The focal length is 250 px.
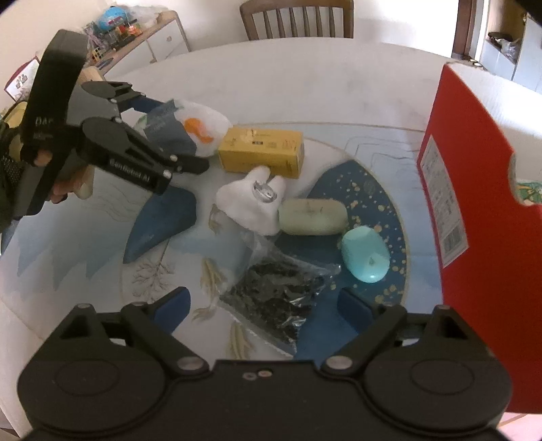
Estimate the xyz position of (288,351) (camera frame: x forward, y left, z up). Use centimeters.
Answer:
(15.0, -1.4, -7.7)

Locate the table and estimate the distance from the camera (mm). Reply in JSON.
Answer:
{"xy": [305, 71], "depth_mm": 314}

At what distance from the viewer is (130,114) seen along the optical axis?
35.6cm

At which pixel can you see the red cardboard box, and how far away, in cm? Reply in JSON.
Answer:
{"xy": [474, 210], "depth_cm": 11.0}

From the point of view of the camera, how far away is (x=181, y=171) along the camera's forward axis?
0.714 ft

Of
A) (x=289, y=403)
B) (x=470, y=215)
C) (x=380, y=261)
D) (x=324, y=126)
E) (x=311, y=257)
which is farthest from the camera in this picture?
(x=324, y=126)

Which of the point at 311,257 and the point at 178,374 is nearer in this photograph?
the point at 178,374

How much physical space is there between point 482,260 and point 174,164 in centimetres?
23.5

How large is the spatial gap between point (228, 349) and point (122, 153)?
0.159 meters

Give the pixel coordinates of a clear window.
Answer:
(276,294)

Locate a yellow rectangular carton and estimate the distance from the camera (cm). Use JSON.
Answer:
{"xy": [261, 154], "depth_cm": 20.4}

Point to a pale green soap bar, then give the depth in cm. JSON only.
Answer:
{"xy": [313, 217], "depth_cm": 17.5}

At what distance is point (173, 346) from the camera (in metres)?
0.063

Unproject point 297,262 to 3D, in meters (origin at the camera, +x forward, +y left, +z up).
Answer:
(0.167, -0.021, -0.020)

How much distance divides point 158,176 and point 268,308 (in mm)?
124

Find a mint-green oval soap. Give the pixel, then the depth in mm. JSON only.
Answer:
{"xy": [365, 254], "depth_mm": 155}

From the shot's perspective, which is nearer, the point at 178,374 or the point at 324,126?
the point at 178,374

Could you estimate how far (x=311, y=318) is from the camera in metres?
0.162

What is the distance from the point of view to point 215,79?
1.137 ft

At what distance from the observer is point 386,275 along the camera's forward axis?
16.5 cm

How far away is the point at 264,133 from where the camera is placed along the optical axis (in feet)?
0.690

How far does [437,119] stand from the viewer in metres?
0.145
